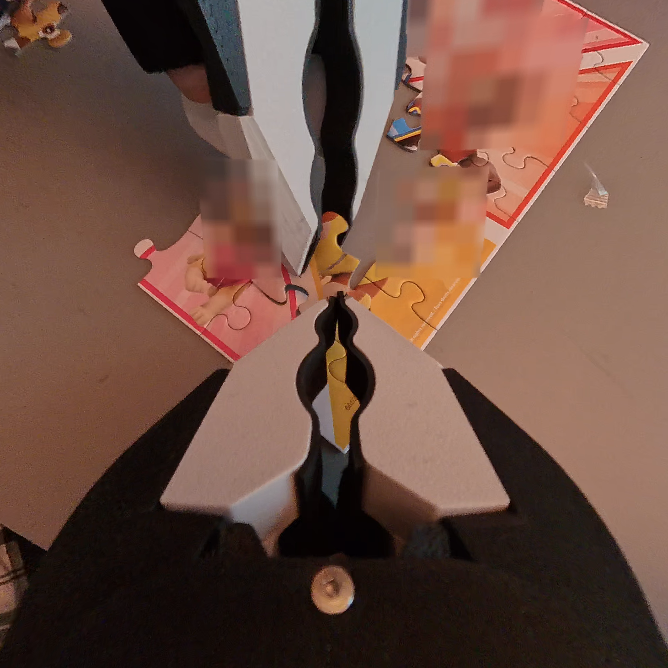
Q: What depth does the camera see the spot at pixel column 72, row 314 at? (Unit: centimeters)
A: I'd estimate 16.3 centimeters.
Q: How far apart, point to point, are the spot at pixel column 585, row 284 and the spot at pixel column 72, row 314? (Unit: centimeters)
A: Estimated: 22.7 centimeters.
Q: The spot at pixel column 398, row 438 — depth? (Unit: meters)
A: The depth is 0.076 meters.
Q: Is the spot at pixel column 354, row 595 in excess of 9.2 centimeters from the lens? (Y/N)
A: N
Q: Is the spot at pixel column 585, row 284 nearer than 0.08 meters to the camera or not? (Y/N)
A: N
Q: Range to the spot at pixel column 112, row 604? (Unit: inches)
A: It's roughly 1.9 inches from the lens.
